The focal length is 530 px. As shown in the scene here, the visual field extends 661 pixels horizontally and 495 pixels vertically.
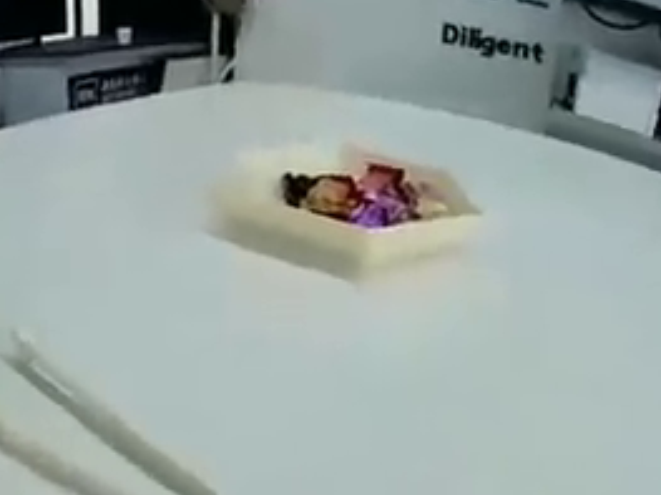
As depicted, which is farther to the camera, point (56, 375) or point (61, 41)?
point (61, 41)

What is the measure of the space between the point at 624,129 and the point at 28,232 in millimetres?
2077

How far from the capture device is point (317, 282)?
1.093 ft

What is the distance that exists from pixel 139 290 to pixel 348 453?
16.4 cm

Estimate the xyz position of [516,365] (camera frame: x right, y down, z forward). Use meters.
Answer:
(0.105, 0.063, 0.276)

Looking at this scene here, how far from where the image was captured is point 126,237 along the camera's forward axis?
1.180 feet

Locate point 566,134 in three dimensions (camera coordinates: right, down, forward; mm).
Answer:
(1028, -482, 2078)

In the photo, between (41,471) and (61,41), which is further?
(61,41)

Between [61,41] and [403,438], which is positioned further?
[61,41]

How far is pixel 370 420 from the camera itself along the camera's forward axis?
22.4cm

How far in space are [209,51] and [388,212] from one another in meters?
2.47

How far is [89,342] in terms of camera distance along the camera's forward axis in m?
0.24

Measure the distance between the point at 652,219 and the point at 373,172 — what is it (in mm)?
394

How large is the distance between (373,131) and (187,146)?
30.1 cm

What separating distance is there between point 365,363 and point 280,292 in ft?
0.26

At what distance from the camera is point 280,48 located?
8.660 ft

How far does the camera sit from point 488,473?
0.20 meters

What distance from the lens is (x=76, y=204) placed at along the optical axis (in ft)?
1.34

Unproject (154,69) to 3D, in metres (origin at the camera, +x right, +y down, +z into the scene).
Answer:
(-0.796, -0.856, 2.297)

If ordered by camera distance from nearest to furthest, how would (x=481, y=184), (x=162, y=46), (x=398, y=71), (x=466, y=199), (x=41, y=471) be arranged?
1. (x=41, y=471)
2. (x=466, y=199)
3. (x=481, y=184)
4. (x=162, y=46)
5. (x=398, y=71)

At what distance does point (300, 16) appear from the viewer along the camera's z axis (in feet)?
8.37

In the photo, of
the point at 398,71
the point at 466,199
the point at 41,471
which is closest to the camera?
the point at 41,471

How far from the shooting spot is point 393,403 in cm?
23.6
